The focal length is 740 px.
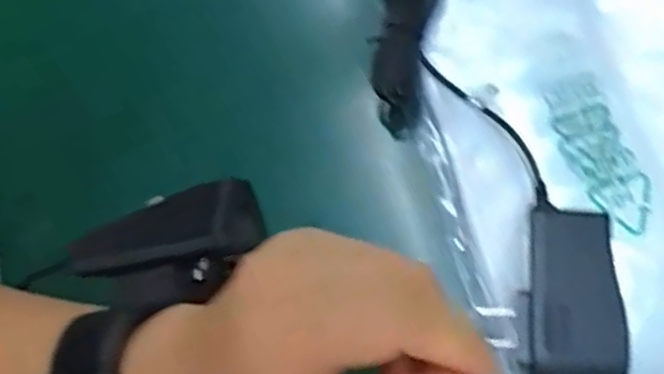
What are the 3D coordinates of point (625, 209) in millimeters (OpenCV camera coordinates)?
(137, 11, 335)

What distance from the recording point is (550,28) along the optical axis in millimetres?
369

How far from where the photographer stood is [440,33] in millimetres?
373

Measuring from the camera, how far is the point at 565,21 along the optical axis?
1.211 feet

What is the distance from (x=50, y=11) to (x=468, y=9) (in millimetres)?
544

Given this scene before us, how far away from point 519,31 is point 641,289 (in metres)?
0.141

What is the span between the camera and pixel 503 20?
373mm

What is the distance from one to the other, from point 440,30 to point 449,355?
224mm

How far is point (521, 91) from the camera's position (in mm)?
361

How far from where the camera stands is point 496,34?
1.218 ft

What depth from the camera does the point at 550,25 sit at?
370 mm

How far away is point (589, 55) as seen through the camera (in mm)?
362

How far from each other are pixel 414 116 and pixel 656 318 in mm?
144

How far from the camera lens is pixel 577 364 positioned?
0.300m

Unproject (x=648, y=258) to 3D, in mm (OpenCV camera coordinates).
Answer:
(143, 32, 325)

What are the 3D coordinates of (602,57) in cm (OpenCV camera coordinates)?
(13.8, -6.6, 36.0)

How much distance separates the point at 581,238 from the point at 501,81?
9.4 centimetres
